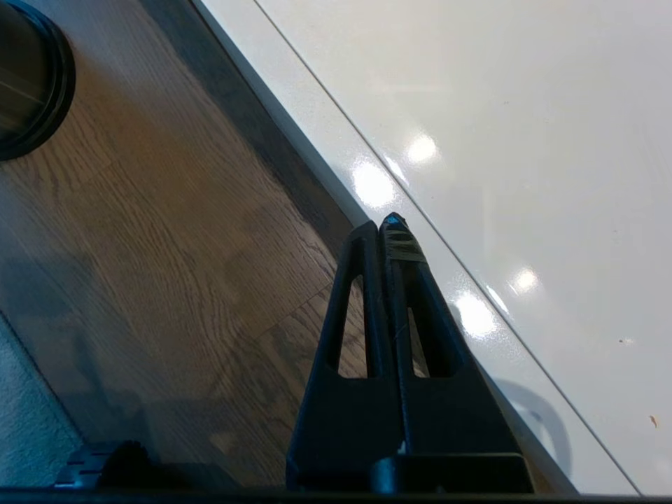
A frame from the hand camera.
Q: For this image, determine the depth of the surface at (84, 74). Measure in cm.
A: Its depth is about 62.9 cm.
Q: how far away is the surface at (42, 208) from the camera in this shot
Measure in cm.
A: Around 62.5 cm.
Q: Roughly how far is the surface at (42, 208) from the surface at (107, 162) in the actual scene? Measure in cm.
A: Approximately 11.2 cm.
